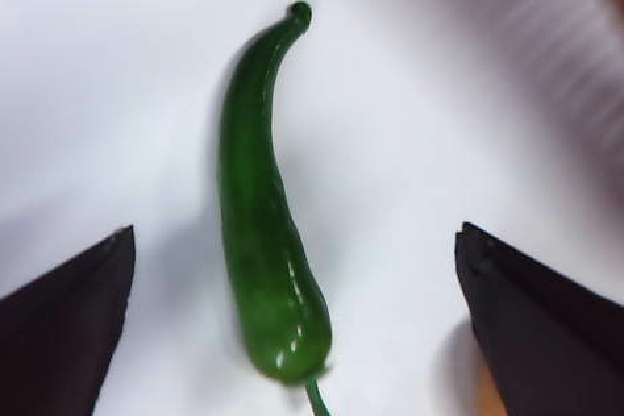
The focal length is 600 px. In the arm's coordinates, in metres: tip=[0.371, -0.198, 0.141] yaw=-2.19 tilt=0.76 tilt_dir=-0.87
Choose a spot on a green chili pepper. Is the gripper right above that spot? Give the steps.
Green chili pepper: at (261, 231)
Going straight down, the gripper lands at: (241, 289)
Error right in the image ≈ 0.006 m
Error up in the image ≈ 0.020 m
Image right, in the arm's axes = (cos(yaw), sin(yaw)) = (cos(-2.19), sin(-2.19)) = (-0.580, -0.814)
Image up, in the arm's axes = (-sin(yaw), cos(yaw)) = (0.814, -0.580)
Move = error right · image right + error up · image up = 0.006 · (-0.580, -0.814) + 0.020 · (0.814, -0.580) = (0.013, -0.016) m
Goal = tip + move = (0.371, -0.198) + (0.013, -0.016) = (0.384, -0.214) m
Length of the move = √(0.013² + (-0.016)²) = 0.021 m
Lined up (within 0.02 m)? 0.021 ≥ 0.02, so no
